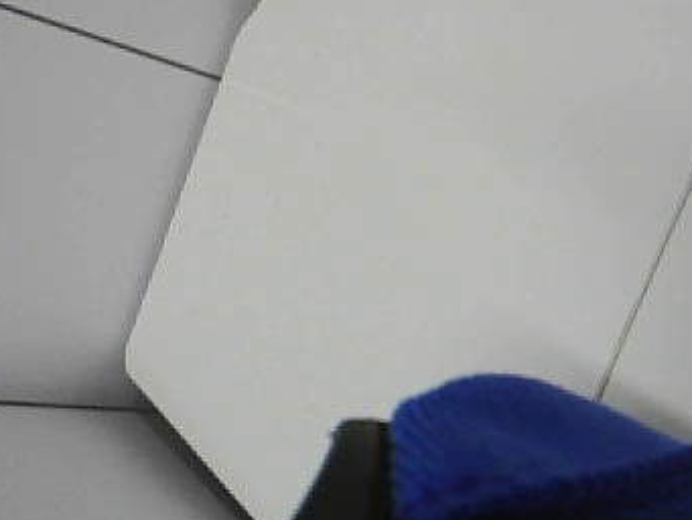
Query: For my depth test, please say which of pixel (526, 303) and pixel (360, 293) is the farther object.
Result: I'd go with pixel (360, 293).
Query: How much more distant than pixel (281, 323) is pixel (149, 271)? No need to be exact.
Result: 15 cm farther.
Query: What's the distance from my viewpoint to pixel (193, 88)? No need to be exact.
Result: Roughly 104 cm.
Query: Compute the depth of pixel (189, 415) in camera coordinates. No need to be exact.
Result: 103 cm from the camera.
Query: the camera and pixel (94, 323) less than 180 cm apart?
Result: yes
